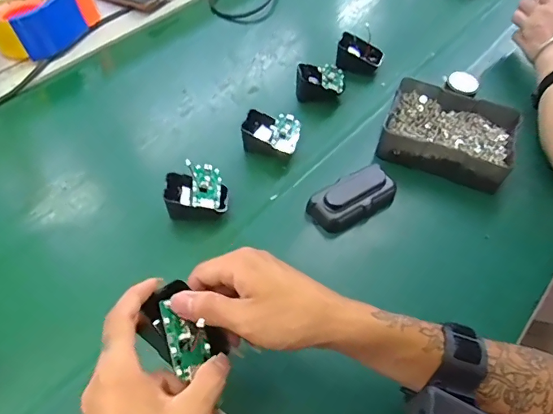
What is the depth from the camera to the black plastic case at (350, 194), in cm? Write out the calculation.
Edge pixels: (313, 223), (390, 177)
Real size parallel to the image plane ≈ 10.2 cm
Size in pixels = √((390 − 313)² + (223 − 177)²) = 90 px
Focal length ≈ 450 px
Distance from the camera = focal length × real size / size in pixels = 450 × 10.2 / 90 = 51.0 cm
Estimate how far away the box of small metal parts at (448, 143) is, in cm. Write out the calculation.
Edge pixels: (386, 118), (514, 156)
Real size parallel to the image plane ≈ 17.2 cm
Size in pixels = √((514 − 386)² + (156 − 118)²) = 134 px
Distance from the camera = focal length × real size / size in pixels = 450 × 17.2 / 134 = 57.8 cm
